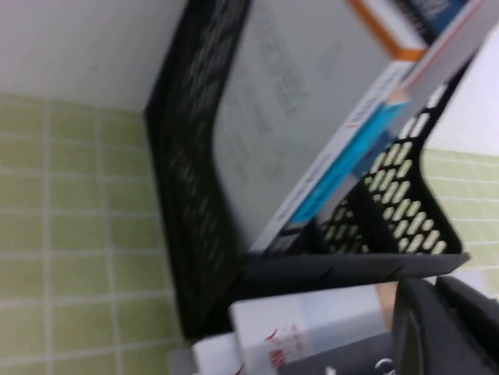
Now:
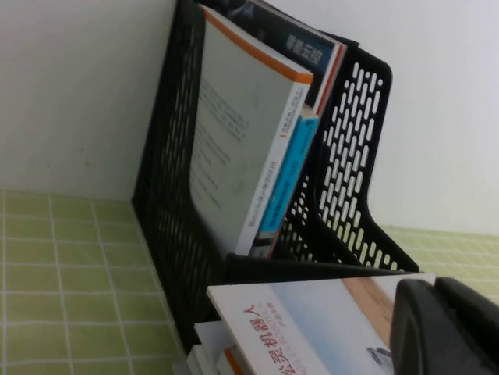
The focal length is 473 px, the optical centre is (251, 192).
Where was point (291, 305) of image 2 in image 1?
[319, 329]
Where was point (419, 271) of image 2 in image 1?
[464, 259]
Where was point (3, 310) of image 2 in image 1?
out of view
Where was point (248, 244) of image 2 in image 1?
[271, 236]
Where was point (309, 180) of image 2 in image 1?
hidden
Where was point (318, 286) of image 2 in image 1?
[351, 296]
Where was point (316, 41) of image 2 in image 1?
out of view
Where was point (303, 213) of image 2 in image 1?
hidden
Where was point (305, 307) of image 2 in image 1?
[334, 331]
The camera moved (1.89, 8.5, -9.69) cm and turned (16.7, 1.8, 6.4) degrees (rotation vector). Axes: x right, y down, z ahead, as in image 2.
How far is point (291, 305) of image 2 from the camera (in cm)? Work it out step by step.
Match in image 1: (319, 329)
Lens distortion: small
Corrected for the turn = (319, 329) rotated by (-16.7, -1.8, -6.4) degrees = (337, 487)
Parallax in y = 487 - 305 = 182 px
Pixels from centre = 487 - 192 = 295 px
Depth = (focal length * move down - pixels from centre * move ahead) / parallax = (473 * 8.5 - 295 * (-9.69)) / 182 = (4020.5 - (-2858.55)) / 182 = 6879.05 / 182 = 37.8 cm
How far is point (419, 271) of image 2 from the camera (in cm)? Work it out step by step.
Match in image 1: (464, 259)
Lens distortion: small
Corrected for the turn = (464, 259) rotated by (-16.7, -1.8, -6.4) degrees = (477, 381)
Parallax in y = 381 - 271 = 110 px
Pixels from centre = 381 - 192 = 189 px
Depth = (focal length * move down - pixels from centre * move ahead) / parallax = (473 * 8.5 - 189 * (-9.69)) / 110 = (4020.5 - (-1831.41)) / 110 = 5851.91 / 110 = 53.2 cm
